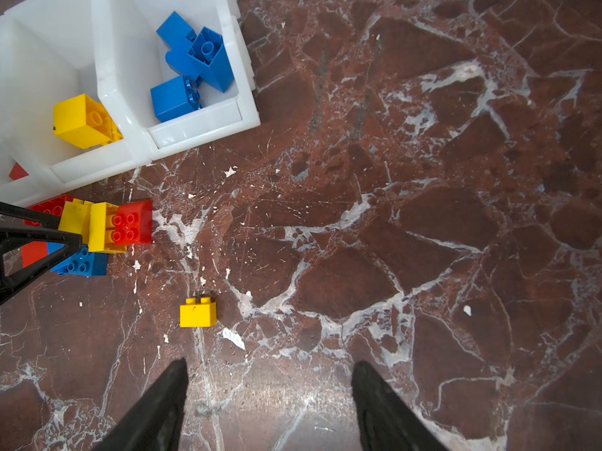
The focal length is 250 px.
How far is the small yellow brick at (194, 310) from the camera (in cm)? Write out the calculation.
True span ≈ 3.5 cm
Edges: (180, 311), (216, 310)
Span in pixels = √((216 − 180)² + (311 − 310)²) = 36 px
Depth = focal length × true span ÷ span in pixels = 250 × 3.5 ÷ 36 = 24.3 cm
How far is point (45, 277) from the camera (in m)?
0.312
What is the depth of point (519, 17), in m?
0.227
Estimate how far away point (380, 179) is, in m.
0.236
